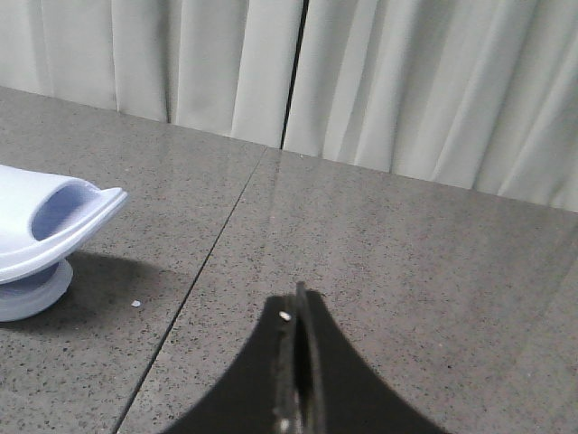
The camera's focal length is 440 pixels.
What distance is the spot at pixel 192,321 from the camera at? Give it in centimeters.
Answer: 38.3
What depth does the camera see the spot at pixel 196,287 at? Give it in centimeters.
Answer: 42.1
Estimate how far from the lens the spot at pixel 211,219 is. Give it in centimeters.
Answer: 53.2
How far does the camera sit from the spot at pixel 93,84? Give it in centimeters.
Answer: 76.3
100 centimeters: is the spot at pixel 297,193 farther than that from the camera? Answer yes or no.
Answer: No
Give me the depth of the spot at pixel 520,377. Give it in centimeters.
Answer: 39.2
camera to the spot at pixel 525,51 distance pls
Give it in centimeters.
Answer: 65.6
